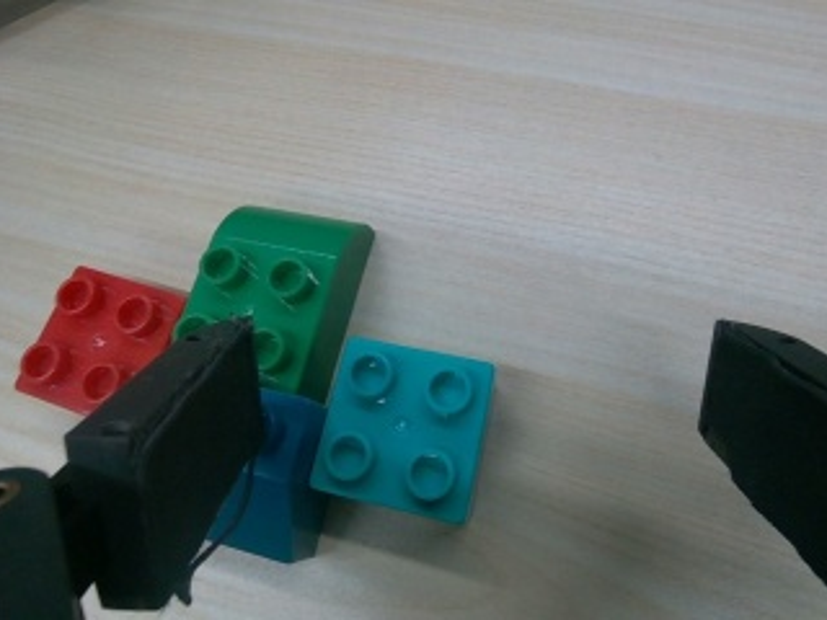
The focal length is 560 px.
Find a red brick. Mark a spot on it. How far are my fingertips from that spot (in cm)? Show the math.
Where the fingertips would meet: at (477, 342), depth ≈ 11.2 cm
Red brick: at (94, 339), depth ≈ 12.7 cm
Forward = object depth − fingertip depth = 12.7 − 11.2 = 1.5 cm
Right of the fingertips ≈ -8.6 cm
Down from the fingertips ≈ 0.0 cm
Total distance = √(forward² + right² + down²) = √(1.5² + (-8.6)² + 0.0²) = 8.7 cm
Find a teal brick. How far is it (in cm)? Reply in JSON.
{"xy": [412, 430], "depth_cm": 11.1}
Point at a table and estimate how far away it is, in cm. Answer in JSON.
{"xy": [665, 169], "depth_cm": 14.4}
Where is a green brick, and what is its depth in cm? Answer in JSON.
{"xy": [280, 303], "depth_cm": 12.3}
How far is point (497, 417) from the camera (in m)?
0.13
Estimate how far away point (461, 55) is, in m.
0.16
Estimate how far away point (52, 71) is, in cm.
18.3
